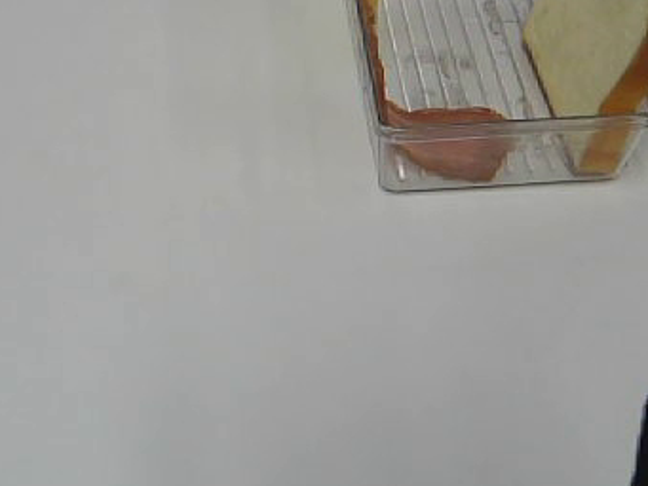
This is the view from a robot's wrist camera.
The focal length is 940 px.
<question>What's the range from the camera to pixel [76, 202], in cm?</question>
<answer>About 46.7 cm.</answer>
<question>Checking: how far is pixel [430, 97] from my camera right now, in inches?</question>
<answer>Estimated at 20.6 in.</answer>
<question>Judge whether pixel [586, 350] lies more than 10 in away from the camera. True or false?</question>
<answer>true</answer>
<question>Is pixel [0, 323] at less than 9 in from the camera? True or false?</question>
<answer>false</answer>
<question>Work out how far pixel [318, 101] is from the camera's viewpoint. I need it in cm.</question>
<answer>Around 51.9 cm.</answer>
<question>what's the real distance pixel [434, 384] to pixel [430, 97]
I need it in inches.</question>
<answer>roughly 7.2 in</answer>
